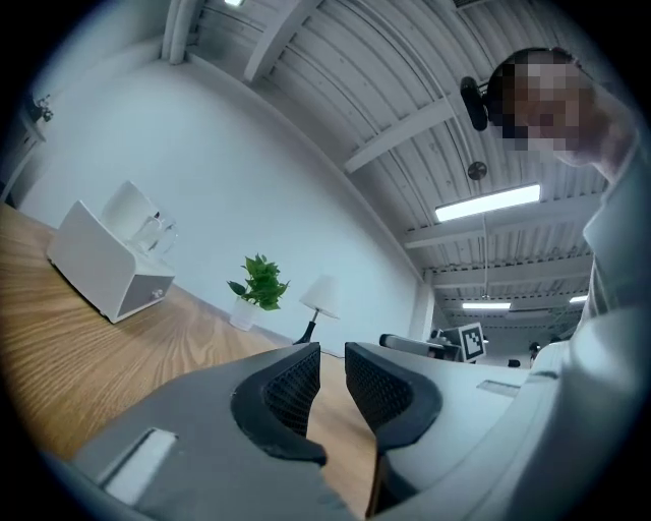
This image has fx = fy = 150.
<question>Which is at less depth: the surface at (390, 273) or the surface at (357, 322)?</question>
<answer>The surface at (357, 322) sits closer.</answer>
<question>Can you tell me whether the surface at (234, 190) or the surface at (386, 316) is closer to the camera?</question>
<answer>The closer one is the surface at (234, 190).</answer>
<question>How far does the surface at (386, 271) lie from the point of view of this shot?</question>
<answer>The depth is 228 cm.</answer>
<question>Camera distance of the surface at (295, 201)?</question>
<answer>Approximately 146 cm.</answer>
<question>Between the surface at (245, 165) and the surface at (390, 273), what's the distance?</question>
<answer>236 cm or so.</answer>
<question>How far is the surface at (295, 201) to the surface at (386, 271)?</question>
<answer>approx 165 cm</answer>
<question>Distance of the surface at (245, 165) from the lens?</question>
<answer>Somewhere near 117 cm.</answer>
